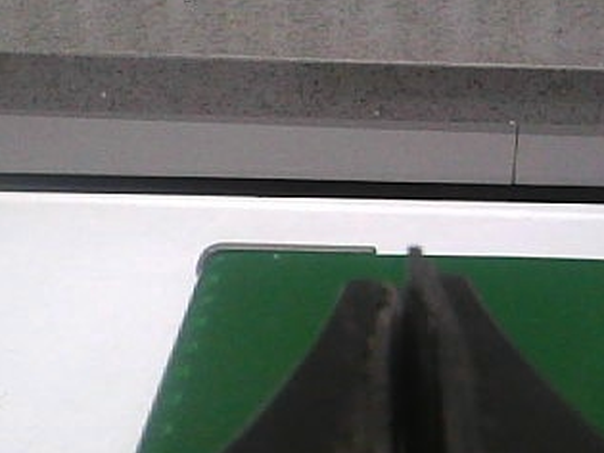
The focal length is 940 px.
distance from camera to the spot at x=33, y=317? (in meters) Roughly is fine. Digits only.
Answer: 0.51
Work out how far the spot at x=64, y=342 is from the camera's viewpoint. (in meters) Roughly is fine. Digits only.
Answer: 0.49
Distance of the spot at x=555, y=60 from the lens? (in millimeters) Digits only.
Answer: 555
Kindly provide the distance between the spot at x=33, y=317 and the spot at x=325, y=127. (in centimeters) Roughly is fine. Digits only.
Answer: 20
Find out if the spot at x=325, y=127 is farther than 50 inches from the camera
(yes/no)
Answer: no
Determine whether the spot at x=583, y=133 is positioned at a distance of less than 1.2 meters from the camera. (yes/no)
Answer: yes
